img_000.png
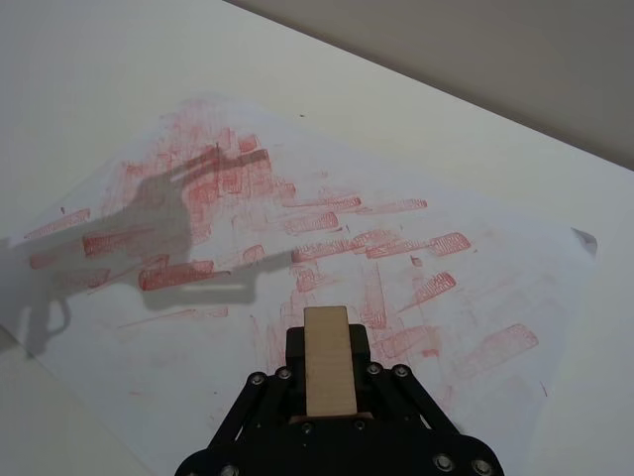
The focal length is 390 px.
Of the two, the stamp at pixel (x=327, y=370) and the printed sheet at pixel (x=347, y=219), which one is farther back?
printed sheet

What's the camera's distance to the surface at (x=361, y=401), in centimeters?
14.0

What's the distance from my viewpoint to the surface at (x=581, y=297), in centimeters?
19.4

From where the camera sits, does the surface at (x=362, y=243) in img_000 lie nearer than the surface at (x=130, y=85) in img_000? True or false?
true

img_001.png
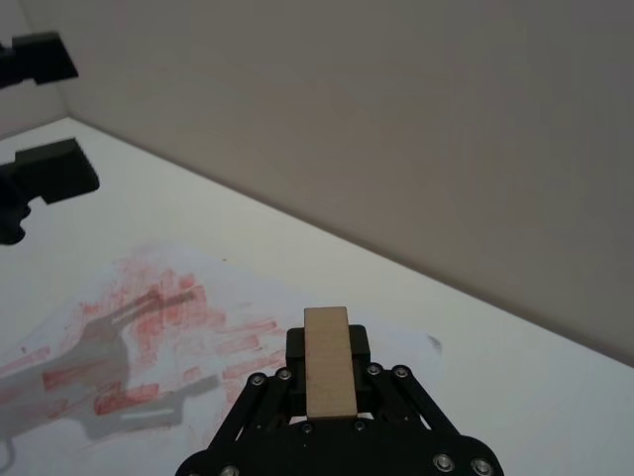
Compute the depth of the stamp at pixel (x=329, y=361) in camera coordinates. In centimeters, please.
14.3

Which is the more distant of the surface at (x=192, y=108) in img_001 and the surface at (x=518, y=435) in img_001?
surface at (x=192, y=108) in img_001

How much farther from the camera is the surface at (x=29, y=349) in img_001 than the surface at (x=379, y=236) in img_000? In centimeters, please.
6.8

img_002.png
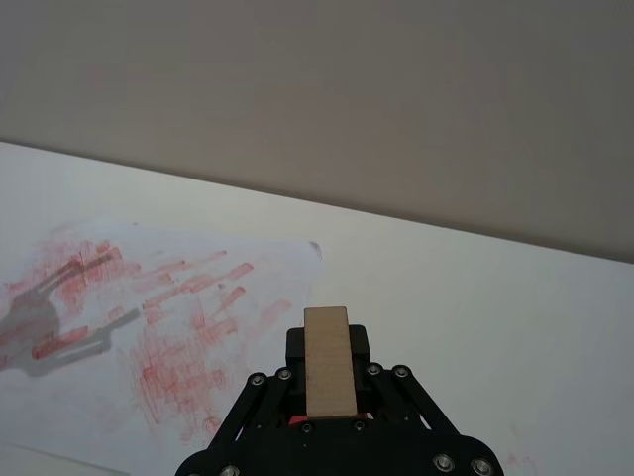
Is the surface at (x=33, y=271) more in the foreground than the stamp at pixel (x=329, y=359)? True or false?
false

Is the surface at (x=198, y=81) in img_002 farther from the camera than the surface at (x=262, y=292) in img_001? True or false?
true

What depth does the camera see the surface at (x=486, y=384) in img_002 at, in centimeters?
26.1

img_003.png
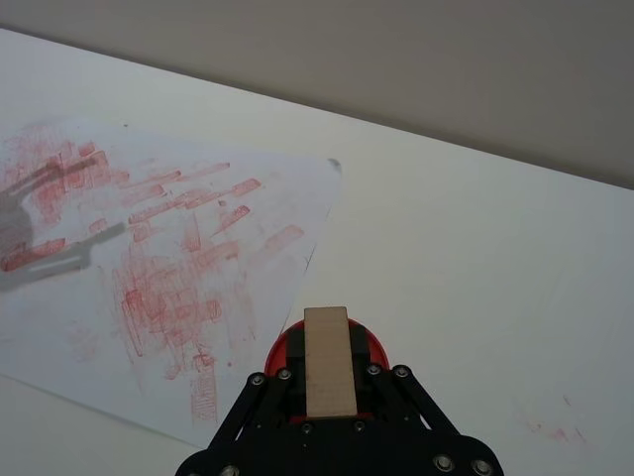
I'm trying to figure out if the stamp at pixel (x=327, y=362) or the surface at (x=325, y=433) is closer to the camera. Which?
surface at (x=325, y=433)

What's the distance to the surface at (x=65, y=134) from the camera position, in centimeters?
34.2

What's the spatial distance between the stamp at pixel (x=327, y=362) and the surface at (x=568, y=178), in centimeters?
23.3

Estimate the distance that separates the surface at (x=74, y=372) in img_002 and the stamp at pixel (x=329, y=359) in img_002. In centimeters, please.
23.9

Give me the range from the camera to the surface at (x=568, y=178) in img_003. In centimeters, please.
27.2

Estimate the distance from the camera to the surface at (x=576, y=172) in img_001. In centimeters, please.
23.4

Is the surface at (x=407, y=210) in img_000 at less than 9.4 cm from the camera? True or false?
false

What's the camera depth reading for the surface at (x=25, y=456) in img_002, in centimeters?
24.7

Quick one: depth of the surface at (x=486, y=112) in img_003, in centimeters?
29.5

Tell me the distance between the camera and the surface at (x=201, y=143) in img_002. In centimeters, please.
43.3

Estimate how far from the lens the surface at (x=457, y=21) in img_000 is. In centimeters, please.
25.8

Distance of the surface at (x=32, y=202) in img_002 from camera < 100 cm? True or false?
true

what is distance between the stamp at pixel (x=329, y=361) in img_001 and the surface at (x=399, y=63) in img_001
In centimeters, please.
21.1

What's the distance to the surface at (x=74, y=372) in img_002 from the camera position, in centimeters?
28.6

